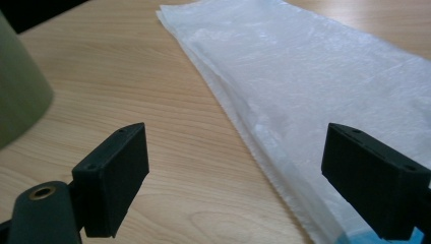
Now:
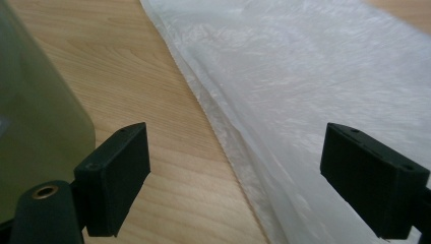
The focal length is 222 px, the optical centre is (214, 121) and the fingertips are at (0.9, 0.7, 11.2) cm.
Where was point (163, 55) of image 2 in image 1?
[175, 49]
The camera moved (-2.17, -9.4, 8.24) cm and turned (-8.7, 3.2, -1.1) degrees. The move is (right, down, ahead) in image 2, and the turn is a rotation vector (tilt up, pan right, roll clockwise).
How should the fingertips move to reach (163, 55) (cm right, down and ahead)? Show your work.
Match in image 1: (175, 49)
Lens distortion: small
With the camera's turn undone = (175, 49) rotated by (8.7, -3.2, 1.1) degrees = (161, 7)
Parallax in y = 7 - 55 = -48 px
Pixels from centre = 7 - 121 = -114 px
Depth = (focal length * move down - pixels from centre * move ahead) / parallax = (222 * (-9.4) - (-114) * 8.24) / (-48) = (-2086.8 - (-939.36)) / (-48) = -1147.44 / (-48) = 23.9 cm
Right of the camera = (x - centre x) * depth / focal length = (163 - 214) * 23.9 / 222 = -5.5 cm
Down from the camera = (y - centre y) * depth / focal length = (55 - 121) * 23.9 / 222 = -7.1 cm
Offset = (right, down, depth) - fingertips = (-5.5, -7.1, 23.9) - (0.9, 0.7, 11.2) = (-6.4, -7.8, 12.7) cm
Would closing now pinch that exact spot? no
